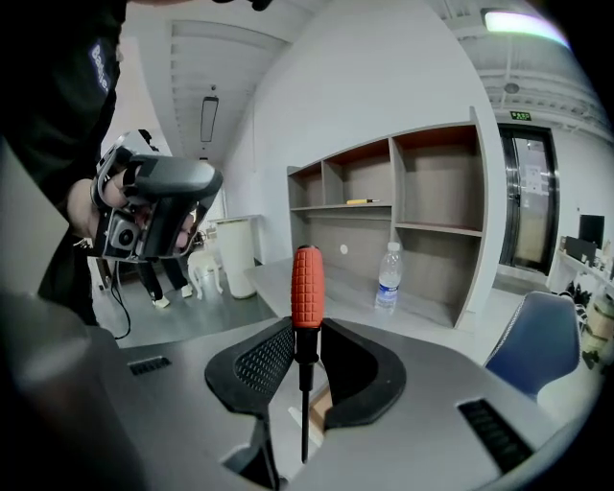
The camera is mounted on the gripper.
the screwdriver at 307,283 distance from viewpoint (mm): 102
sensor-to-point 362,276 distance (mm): 674
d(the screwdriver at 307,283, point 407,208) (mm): 536
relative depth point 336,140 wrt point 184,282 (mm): -652
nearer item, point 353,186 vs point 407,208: point 407,208
